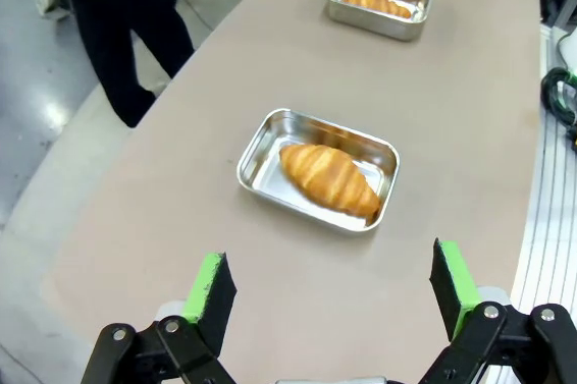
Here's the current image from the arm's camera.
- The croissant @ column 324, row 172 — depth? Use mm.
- Roughly 460 mm.
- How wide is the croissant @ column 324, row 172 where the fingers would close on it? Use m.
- Somewhere near 0.073 m.
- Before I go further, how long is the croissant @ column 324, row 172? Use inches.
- Maybe 5.2 in.
